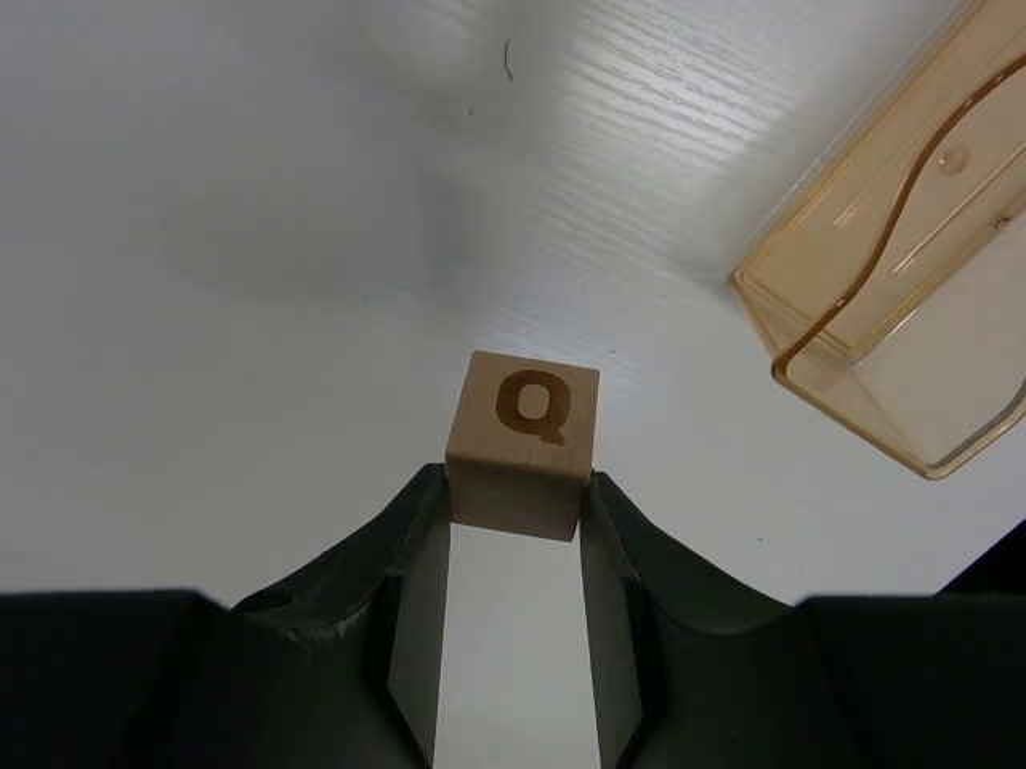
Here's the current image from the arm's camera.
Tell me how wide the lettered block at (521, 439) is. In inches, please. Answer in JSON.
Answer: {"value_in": 1.2}
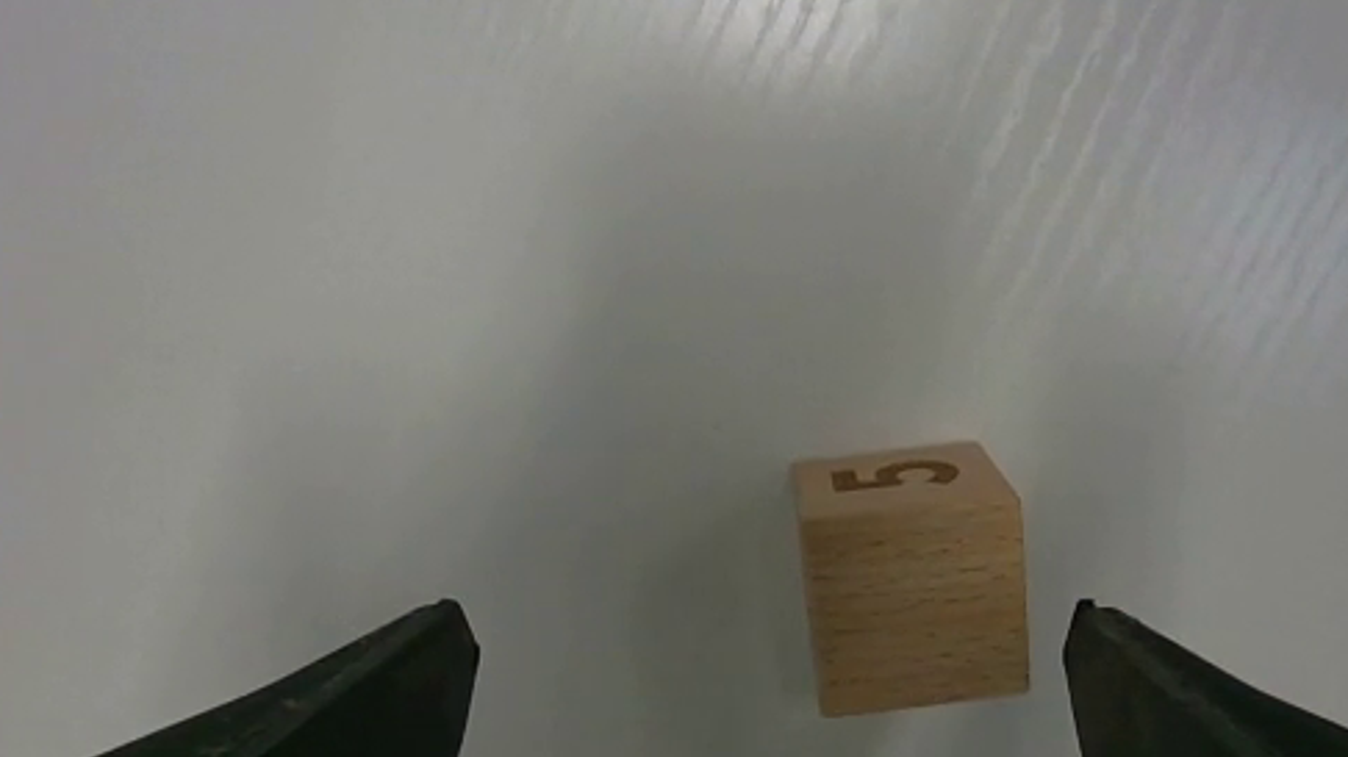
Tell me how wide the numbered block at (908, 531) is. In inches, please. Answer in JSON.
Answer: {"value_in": 1.2}
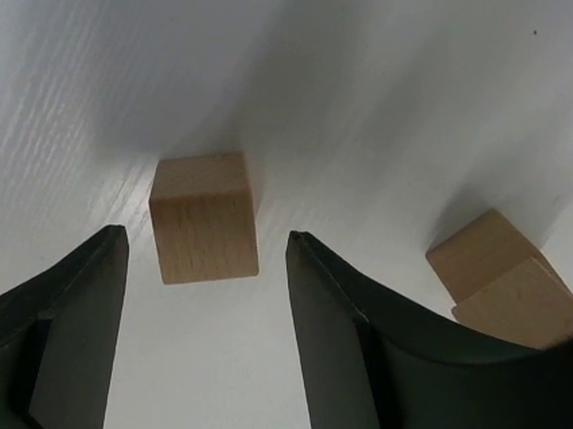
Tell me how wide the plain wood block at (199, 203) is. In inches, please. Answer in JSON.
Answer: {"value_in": 1.1}
